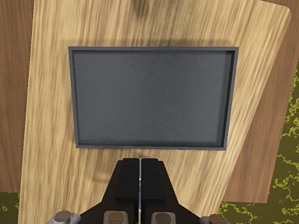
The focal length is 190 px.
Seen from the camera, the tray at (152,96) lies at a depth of 0.37m.
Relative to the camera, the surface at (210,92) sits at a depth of 0.37m.
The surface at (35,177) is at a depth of 0.40m.
